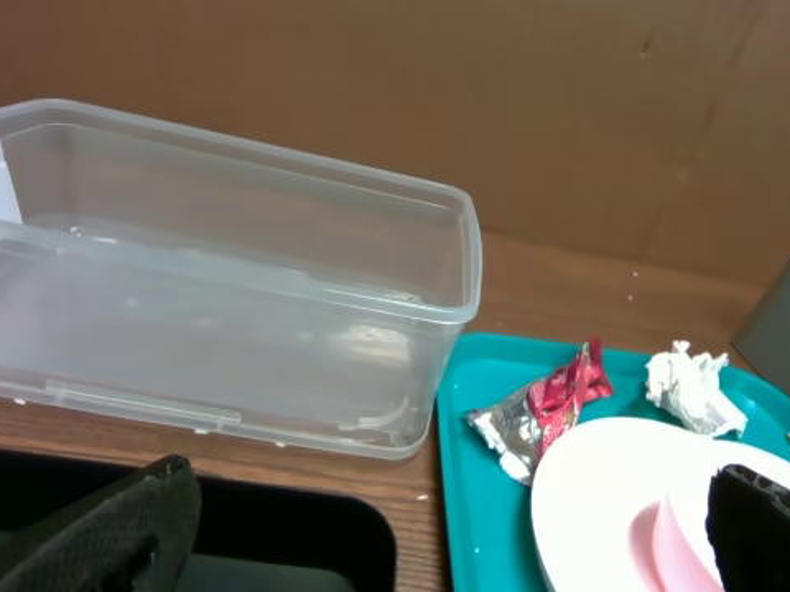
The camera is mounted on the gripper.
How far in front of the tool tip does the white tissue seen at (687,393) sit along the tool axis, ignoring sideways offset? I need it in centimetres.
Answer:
Approximately 23.1cm.
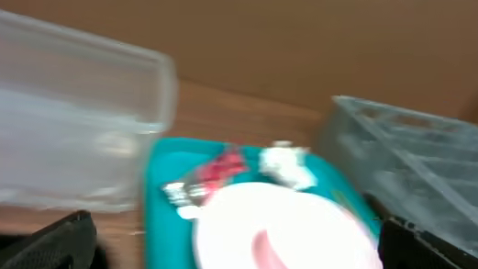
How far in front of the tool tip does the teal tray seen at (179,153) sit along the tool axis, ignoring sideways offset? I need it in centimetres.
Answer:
Approximately 26.9cm.
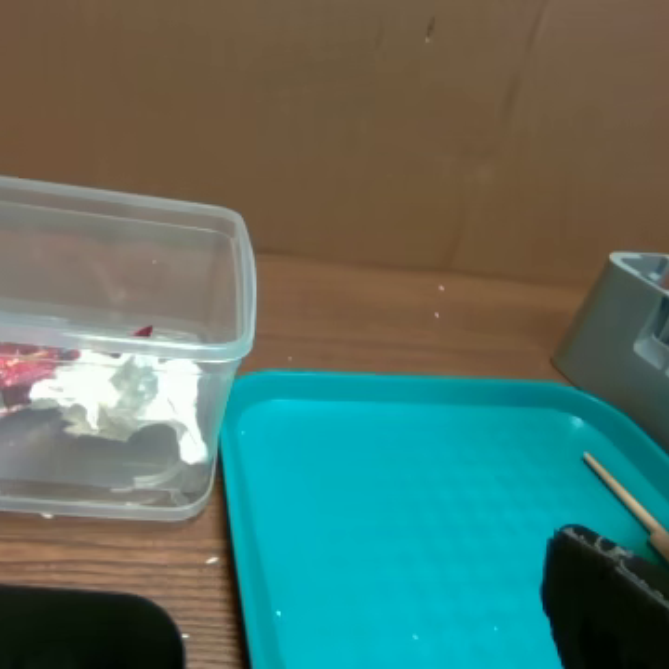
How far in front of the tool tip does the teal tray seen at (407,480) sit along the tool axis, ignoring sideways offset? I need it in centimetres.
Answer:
Approximately 21.7cm.
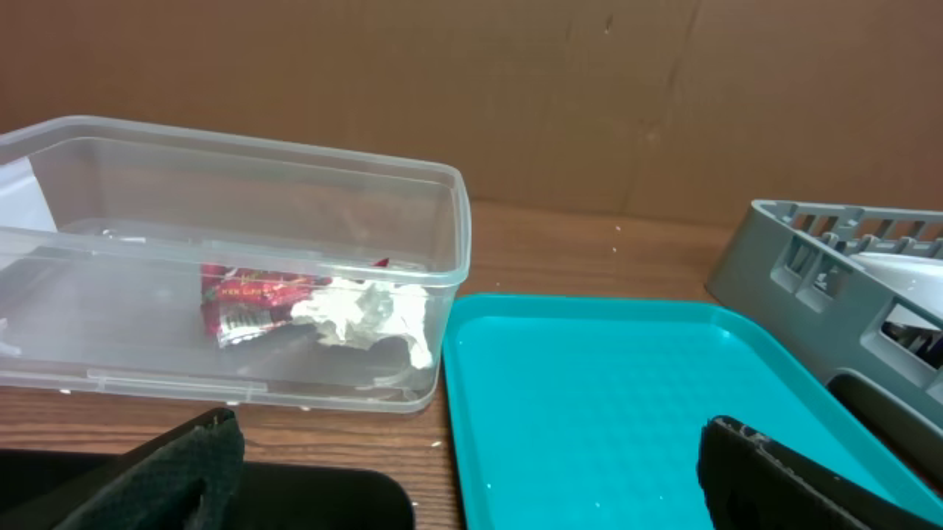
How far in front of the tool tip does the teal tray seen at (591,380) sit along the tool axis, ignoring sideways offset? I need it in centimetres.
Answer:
Approximately 21.7cm.
